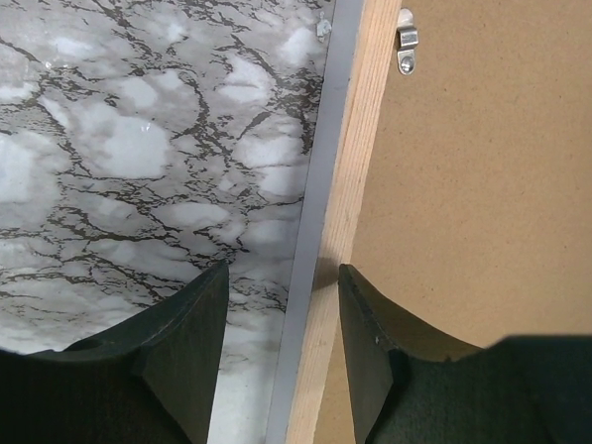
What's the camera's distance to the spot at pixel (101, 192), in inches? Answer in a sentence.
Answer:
The camera is separated from the spot at pixel (101, 192) by 5.2 inches.
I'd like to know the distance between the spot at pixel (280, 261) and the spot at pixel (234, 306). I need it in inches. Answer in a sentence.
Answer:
Measured point to point, the spot at pixel (280, 261) and the spot at pixel (234, 306) are 1.1 inches apart.
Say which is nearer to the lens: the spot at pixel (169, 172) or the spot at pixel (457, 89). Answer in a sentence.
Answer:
Between the spot at pixel (169, 172) and the spot at pixel (457, 89), the one more in the foreground is the spot at pixel (169, 172).
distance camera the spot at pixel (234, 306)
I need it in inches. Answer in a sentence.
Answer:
The range from the camera to the spot at pixel (234, 306) is 6.4 inches.
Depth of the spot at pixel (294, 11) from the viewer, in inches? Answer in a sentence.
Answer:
In camera coordinates, the spot at pixel (294, 11) has a depth of 5.4 inches.
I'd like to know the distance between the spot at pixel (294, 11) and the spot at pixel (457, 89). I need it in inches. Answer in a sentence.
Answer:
The spot at pixel (294, 11) and the spot at pixel (457, 89) are 3.1 inches apart.
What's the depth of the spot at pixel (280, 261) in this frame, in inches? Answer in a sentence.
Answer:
Along the camera's viewing axis, the spot at pixel (280, 261) is 6.5 inches out.
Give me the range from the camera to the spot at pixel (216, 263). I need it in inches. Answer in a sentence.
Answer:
The spot at pixel (216, 263) is at a depth of 6.1 inches.
